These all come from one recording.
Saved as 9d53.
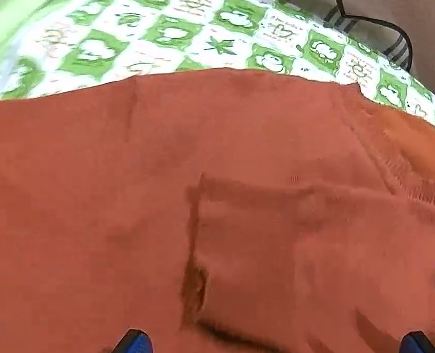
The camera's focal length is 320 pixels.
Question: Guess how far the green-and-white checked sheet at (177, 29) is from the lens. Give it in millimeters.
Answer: 246

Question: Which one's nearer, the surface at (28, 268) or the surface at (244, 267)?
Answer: surface at (28, 268)

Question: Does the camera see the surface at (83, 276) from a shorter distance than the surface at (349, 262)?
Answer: Yes

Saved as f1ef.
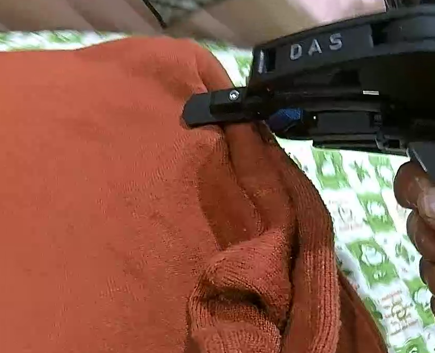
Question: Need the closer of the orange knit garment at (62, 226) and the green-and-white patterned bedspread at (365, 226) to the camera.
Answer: orange knit garment

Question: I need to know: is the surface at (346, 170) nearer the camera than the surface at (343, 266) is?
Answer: No

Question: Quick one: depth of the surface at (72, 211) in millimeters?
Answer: 142

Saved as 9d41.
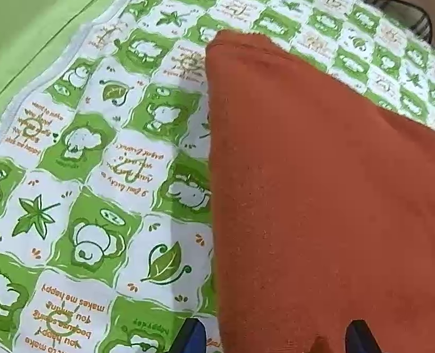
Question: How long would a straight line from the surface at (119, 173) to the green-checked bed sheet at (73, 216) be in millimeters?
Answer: 38

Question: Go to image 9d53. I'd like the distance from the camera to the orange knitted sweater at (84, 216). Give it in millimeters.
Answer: 155

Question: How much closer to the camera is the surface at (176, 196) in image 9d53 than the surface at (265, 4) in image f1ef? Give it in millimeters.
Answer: 175

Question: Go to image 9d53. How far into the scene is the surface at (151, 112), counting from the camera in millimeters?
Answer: 201

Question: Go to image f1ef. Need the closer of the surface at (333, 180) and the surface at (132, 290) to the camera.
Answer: surface at (132, 290)

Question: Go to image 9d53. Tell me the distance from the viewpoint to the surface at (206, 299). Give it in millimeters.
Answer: 147

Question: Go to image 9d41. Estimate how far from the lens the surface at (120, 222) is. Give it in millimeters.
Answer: 171

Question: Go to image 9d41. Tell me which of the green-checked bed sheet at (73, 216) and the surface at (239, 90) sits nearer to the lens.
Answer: green-checked bed sheet at (73, 216)

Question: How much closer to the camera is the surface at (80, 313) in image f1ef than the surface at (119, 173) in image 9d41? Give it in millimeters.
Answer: 72

